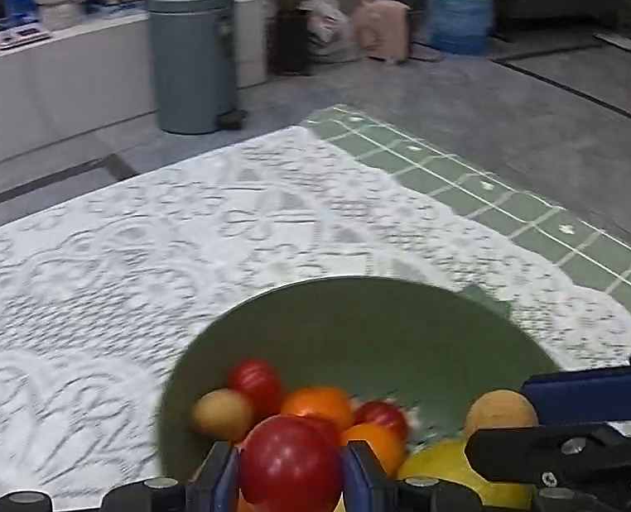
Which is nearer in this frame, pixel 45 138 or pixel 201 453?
pixel 201 453

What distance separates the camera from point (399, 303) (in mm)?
342

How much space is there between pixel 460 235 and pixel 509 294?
82mm

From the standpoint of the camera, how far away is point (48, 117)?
160.7 centimetres

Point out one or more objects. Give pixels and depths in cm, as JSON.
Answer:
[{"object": "tomato", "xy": [292, 470], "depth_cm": 13.9}]

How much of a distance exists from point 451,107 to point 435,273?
1.58 metres

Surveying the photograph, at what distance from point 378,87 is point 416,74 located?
233 mm

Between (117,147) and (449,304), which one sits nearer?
(449,304)

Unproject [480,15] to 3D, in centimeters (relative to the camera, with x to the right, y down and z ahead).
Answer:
(67.9, -100.0, 235.2)

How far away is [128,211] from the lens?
0.55 metres

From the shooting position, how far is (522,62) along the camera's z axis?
2.42 m

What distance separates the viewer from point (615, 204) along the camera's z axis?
1.48 m

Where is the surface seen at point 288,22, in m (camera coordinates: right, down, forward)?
(-0.088, -0.803, 2.018)

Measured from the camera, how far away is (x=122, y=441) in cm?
34.0

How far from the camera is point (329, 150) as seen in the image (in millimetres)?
660

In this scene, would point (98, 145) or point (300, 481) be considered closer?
point (300, 481)

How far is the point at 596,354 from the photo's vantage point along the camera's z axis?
410mm

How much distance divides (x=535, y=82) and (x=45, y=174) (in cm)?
175.7
